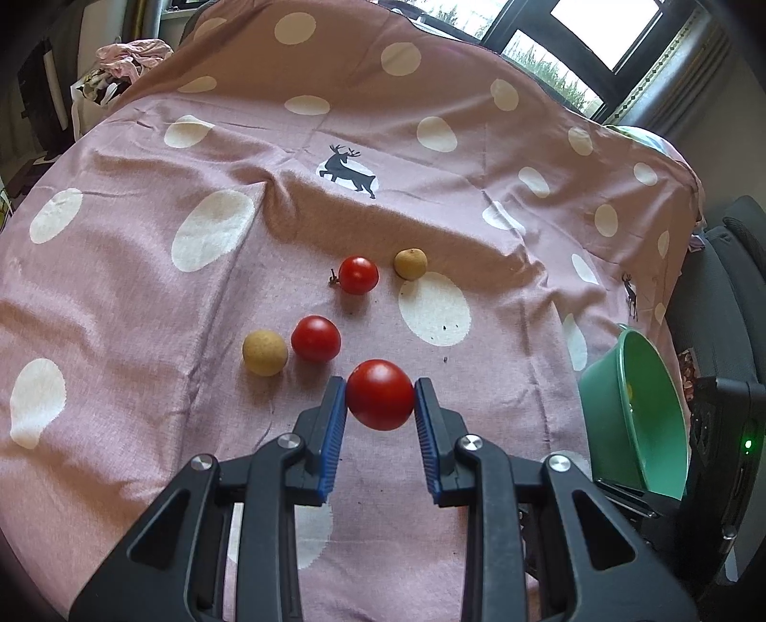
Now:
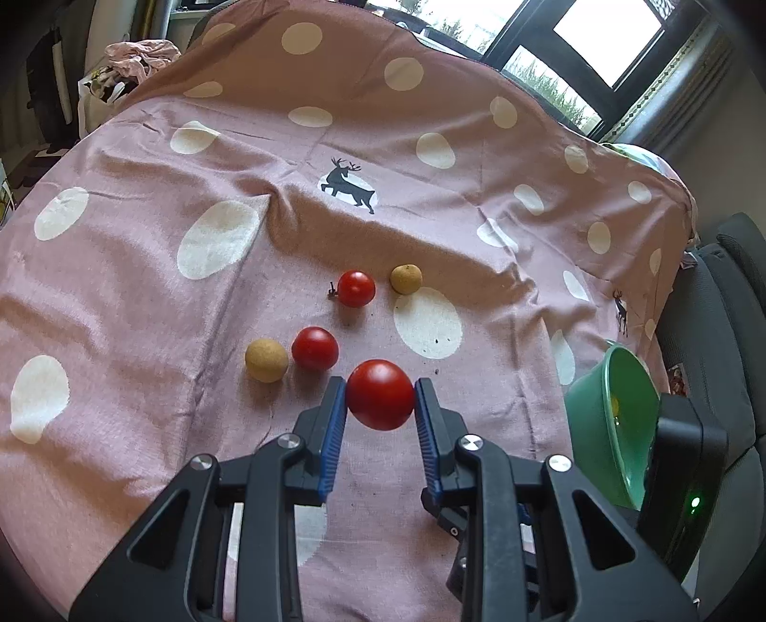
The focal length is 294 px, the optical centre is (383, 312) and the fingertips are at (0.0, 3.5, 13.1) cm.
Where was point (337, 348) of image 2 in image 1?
[340, 337]
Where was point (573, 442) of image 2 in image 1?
[588, 430]
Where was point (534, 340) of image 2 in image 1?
[545, 325]
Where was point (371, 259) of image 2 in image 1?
[373, 244]
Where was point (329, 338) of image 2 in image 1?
[331, 327]
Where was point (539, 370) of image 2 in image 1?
[552, 355]
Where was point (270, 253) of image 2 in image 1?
[267, 242]
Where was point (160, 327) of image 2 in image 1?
[154, 324]
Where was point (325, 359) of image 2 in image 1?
[327, 350]
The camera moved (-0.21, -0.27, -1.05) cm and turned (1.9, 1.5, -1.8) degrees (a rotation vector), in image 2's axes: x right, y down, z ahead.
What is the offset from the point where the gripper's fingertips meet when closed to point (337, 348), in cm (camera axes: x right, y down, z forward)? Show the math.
In image 1: (340, 337)
Lens distortion: small
With the camera's turn undone = (340, 337) rotated by (-1.9, -1.5, 1.8) degrees = (331, 345)
Shift in x = 331 - 337 = -6 px, too small to triangulate
Depth ~ 18.3 cm
Right of the camera = (x - centre x) * depth / focal length = (337 - 383) * 18.3 / 294 = -2.9 cm
Down from the camera = (y - centre y) * depth / focal length = (348 - 312) * 18.3 / 294 = 2.2 cm
From the fingertips = (right, down, depth) - fingertips = (-2.9, 2.2, 18.3) - (0.0, 3.5, 13.1) = (-2.9, -1.3, 5.2) cm
If I closed now, would that point be between the fingertips? no
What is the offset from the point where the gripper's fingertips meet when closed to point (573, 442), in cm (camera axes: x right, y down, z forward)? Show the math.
In image 1: (588, 430)
Lens distortion: too large to triangulate
Depth ~ 19.6 cm
Right of the camera ~ 16.3 cm
Down from the camera ~ 11.2 cm
From the fingertips = (right, down, depth) - fingertips = (16.3, 11.2, 19.6) - (0.0, 3.5, 13.1) = (16.3, 7.7, 6.5) cm
If I closed now, would that point be between the fingertips? no
